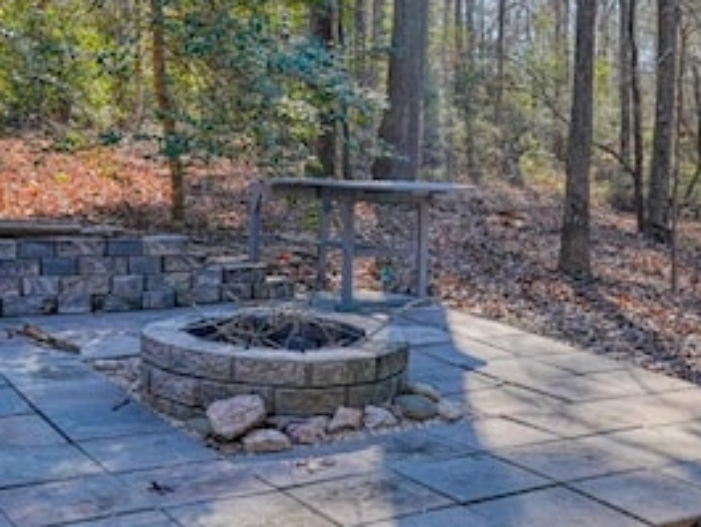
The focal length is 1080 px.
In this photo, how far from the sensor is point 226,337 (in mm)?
4729

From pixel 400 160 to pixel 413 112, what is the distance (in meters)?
0.95

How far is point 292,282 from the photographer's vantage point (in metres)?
7.27

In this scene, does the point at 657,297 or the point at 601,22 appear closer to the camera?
the point at 657,297

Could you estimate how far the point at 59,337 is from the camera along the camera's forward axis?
5.70m

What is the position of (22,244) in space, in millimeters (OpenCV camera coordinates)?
(-1888, -116, 6290)

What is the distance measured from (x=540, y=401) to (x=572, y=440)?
0.61 meters

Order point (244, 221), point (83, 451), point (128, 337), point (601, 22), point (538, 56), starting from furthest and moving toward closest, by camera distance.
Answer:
point (601, 22) → point (538, 56) → point (244, 221) → point (128, 337) → point (83, 451)

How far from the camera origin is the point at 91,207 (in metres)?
9.41

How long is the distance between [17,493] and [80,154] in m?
6.14

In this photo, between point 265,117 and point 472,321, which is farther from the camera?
point 265,117

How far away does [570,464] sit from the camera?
3.98 m

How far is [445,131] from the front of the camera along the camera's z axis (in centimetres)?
1606

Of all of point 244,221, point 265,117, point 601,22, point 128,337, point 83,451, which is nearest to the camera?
point 83,451

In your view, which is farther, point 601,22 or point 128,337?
point 601,22

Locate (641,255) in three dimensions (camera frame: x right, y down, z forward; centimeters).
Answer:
(276, -8, 1017)

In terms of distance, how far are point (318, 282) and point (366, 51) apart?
2245mm

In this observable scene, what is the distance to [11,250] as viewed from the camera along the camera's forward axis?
628 cm

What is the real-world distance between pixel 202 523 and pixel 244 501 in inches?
8.8

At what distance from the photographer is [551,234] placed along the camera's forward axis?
35.4 ft

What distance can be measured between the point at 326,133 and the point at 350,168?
158cm

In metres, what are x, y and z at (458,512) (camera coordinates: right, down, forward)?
(0.34, 0.77, 3.47)

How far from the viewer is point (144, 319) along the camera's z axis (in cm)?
636
